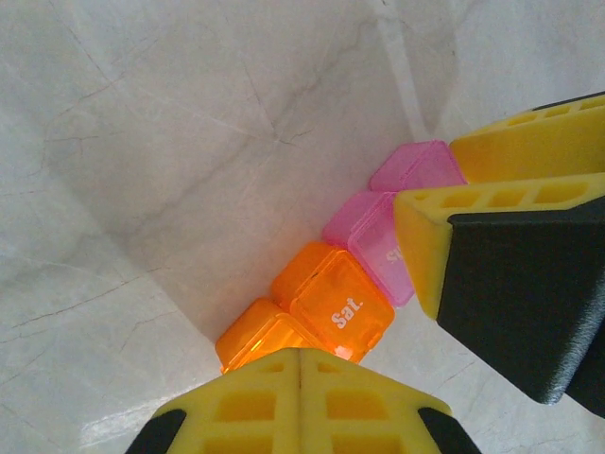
The nearer to the camera, of the point at (204, 409) and the point at (186, 181), is the point at (204, 409).
The nearer to the camera, of the point at (447, 255) and the point at (220, 296), is the point at (447, 255).
The nearer to the camera, of the point at (419, 204) and the point at (240, 315), is the point at (419, 204).
